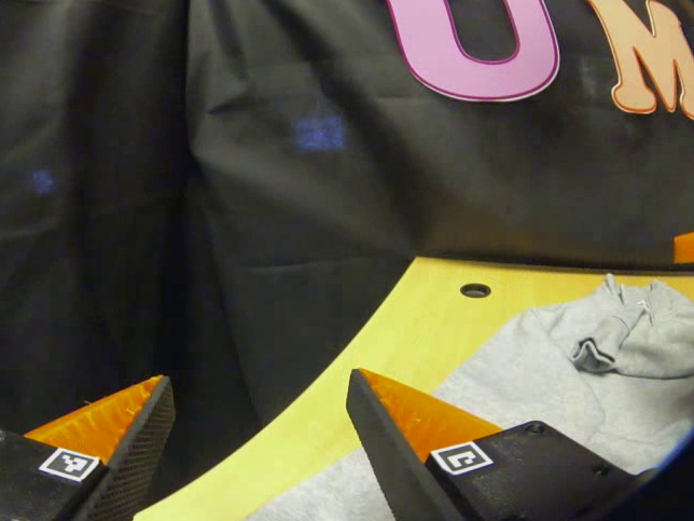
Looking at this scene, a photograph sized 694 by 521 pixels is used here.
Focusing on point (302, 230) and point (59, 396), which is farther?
point (302, 230)

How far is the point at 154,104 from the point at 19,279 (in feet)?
1.251

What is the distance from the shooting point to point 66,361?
331 millimetres

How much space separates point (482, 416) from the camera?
0.978ft

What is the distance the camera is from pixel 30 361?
0.279 m

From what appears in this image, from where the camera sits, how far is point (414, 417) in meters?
0.108

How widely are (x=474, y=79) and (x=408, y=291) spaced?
1.415 feet

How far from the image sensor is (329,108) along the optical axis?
585mm

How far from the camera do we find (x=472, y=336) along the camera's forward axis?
44.2 centimetres

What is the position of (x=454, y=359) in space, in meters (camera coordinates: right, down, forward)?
(0.138, 0.138, 0.399)

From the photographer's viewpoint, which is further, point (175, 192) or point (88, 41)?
point (175, 192)

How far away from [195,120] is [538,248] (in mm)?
720

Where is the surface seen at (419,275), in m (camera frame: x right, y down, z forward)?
(0.140, 0.034, 0.648)

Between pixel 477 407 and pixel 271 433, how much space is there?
0.689 ft

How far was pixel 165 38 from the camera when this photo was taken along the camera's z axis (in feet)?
1.391

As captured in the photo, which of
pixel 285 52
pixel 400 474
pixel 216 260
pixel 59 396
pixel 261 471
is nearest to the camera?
pixel 400 474

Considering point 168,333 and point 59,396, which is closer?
point 59,396

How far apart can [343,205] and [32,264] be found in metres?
0.539

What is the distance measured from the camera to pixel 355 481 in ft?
0.776

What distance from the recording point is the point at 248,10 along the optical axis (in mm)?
488

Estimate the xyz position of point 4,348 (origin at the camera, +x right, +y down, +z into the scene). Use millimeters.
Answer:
(-389, 141, 246)

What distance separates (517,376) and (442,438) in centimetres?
31.7

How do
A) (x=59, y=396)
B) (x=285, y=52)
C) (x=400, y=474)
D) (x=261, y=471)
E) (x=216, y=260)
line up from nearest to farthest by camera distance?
(x=400, y=474) → (x=261, y=471) → (x=59, y=396) → (x=285, y=52) → (x=216, y=260)
